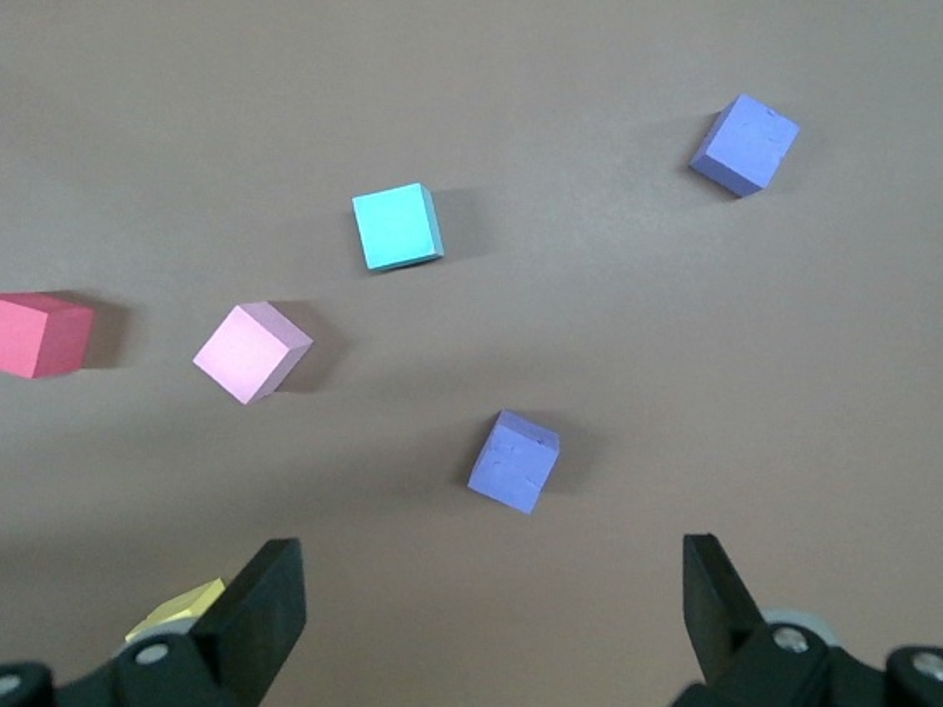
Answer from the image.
**Question:** Which side of the image is free of the pink block @ (254, 349), right or left?
**Answer:** right

**Question:** Pushing the pink block @ (254, 349) rightward: does that bring it nearer the image centre?
**Answer:** yes

**Question:** To drag a cursor across this photo from the blue cube @ (521, 452) to the blue block @ (743, 149), which way would you move the mouse, left or right?
**Answer:** right

**Question:** Does hugging the right side of the frame give more or less clearance from the blue block @ (743, 149) than hugging the left side?
**Answer:** less

